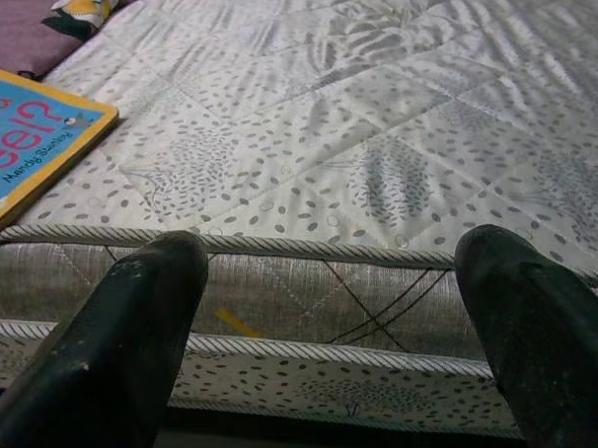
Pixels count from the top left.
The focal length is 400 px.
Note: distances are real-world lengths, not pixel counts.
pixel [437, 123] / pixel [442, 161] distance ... 5.7 centimetres
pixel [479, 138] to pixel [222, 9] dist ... 41.9 centimetres
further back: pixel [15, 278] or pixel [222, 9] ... Pixel [222, 9]
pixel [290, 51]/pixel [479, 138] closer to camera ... Pixel [479, 138]
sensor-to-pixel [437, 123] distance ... 36.1 centimetres
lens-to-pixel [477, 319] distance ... 8.8 centimetres
